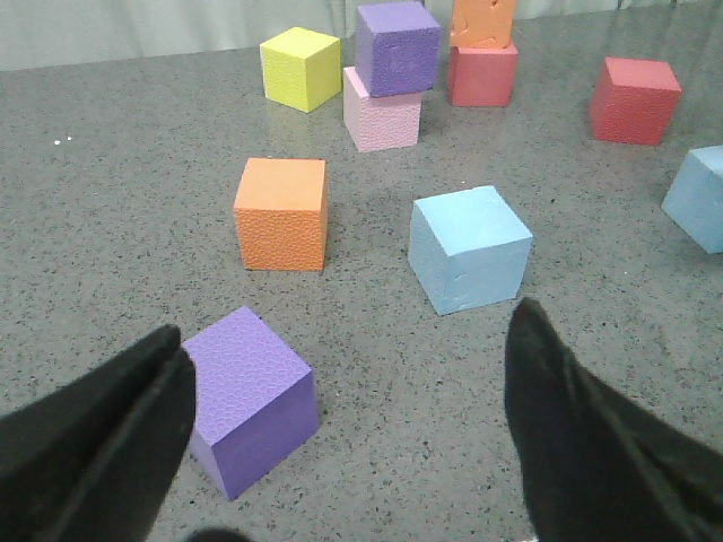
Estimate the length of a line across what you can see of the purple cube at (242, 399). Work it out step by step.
True size ≈ 8.2 cm
Endpoints: (192, 338), (287, 455)
Size in the image = sqrt((287 - 192)^2 + (455 - 338)^2) = 151 px
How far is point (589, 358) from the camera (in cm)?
35.9
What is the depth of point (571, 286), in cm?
40.6
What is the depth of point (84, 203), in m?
0.47
